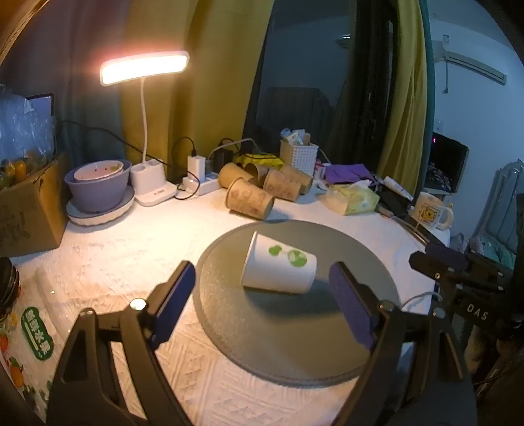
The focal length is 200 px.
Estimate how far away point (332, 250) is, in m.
0.336
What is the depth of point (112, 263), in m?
0.234
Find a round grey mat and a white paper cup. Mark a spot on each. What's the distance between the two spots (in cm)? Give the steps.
Round grey mat: at (295, 327), depth ≈ 20.1 cm
White paper cup: at (278, 266), depth ≈ 21.7 cm
Offset in the image plane ≈ 7.5 cm
Depth offset = 21.7 - 20.1 = 1.6 cm
Straight-line distance = √(offset in the image plane² + depth offset²) = √(7.5² + 1.6²) = 7.7 cm
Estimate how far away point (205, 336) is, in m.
0.180
